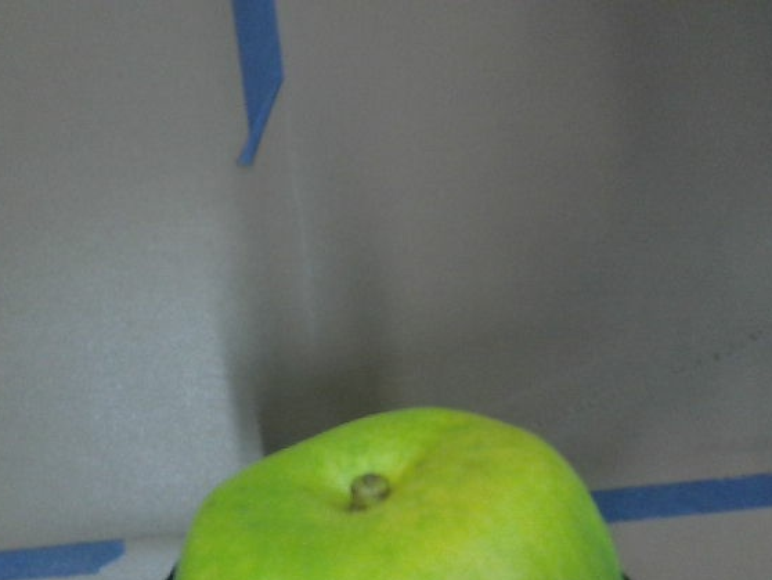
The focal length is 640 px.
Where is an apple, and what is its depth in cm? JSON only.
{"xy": [429, 536], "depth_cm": 11.0}
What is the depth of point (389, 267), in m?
0.160
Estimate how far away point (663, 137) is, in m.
0.151
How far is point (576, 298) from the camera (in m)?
0.160
